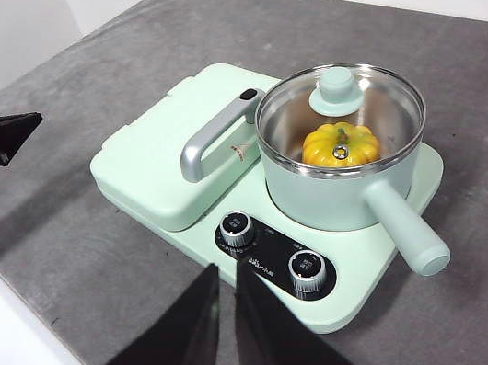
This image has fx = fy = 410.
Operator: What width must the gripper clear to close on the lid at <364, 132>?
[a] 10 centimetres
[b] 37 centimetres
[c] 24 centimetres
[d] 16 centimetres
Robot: [a]
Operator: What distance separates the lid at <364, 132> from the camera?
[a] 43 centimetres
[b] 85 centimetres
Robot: [a]
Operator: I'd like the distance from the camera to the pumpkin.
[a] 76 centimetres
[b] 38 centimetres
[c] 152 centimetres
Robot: [b]
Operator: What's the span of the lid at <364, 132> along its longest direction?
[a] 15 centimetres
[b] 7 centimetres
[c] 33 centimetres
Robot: [a]
